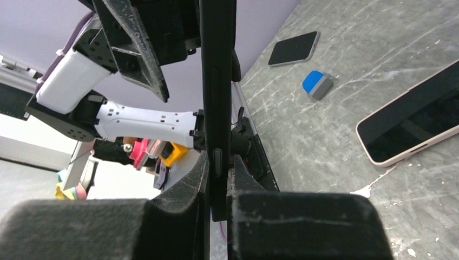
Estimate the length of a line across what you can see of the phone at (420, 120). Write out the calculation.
Physical span ~ 7.5 cm
Edges: (404, 92), (434, 143)
Apparent span = sqrt((434 - 404)**2 + (143 - 92)**2) = 59 px
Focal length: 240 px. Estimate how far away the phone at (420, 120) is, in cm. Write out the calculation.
Depth = focal length * physical span / apparent span = 240 * 7.5 / 59 = 30.5 cm
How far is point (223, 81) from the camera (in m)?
0.096
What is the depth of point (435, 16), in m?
0.320
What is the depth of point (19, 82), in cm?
64.8
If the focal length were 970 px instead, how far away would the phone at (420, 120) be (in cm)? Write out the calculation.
Depth = focal length * physical span / apparent span = 970 * 7.5 / 59 = 123.3 cm
